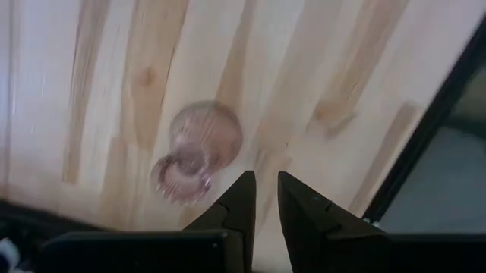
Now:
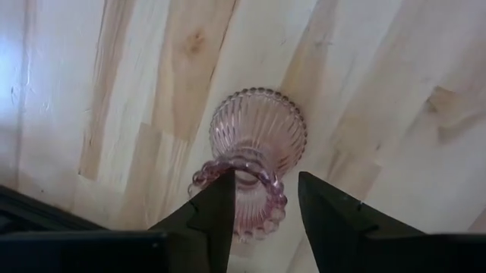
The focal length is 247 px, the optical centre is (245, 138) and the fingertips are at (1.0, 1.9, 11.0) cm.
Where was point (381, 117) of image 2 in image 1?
[287, 121]
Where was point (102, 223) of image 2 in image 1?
[85, 221]
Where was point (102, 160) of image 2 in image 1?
[81, 168]
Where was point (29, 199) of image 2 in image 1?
[20, 206]
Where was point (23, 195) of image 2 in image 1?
[14, 203]
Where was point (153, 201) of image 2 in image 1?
[126, 199]
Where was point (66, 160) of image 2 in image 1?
[50, 171]
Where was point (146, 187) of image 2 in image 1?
[120, 188]
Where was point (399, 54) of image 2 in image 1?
[293, 74]
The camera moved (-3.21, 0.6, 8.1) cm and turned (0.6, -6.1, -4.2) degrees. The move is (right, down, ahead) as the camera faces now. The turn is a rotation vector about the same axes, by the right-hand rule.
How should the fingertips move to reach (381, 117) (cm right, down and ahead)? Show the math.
Same point in image 1: (287, 121)
Lens distortion: small
Corrected for the turn = (287, 121) rotated by (-0.6, 6.1, 4.2) degrees = (316, 127)
Disparity in x = 316 − 381 = -65 px
Pixels from centre = 316 − 245 = 71 px
Depth = (focal length × move right − pixels from centre × move ahead) ÷ disparity = (247 × (-3.21) − 71 × 8.1) ÷ (-65) = (-792.87 − 575.1) ÷ (-65) = -1367.97 ÷ (-65) = 21.0 cm
Right of the camera ≈ 11.7 cm
Down from the camera ≈ -1.8 cm
Offset = (right, down, depth) − fingertips = (11.7, -1.8, 21.0) − (1.0, 1.9, 11.0) = (10.7, -3.7, 10.0) cm
Between the fingers? no
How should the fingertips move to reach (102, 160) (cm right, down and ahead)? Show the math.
Same point in image 1: (81, 168)
Lens distortion: small, but the point shifts too little to triangulate reliably
Depth ≈ 23.3 cm
Right of the camera = (x − centre x) × depth ÷ focal length = (102 − 245) × 23.3 ÷ 247 = -13.5 cm
Down from the camera = (y − centre y) × depth ÷ focal length = (160 − 138) × 23.3 ÷ 247 = 2.1 cm
Offset = (right, down, depth) − fingertips = (-13.5, 2.1, 23.3) − (1.0, 1.9, 11.0) = (-14.5, 0.2, 12.3) cm
Between the fingers? no
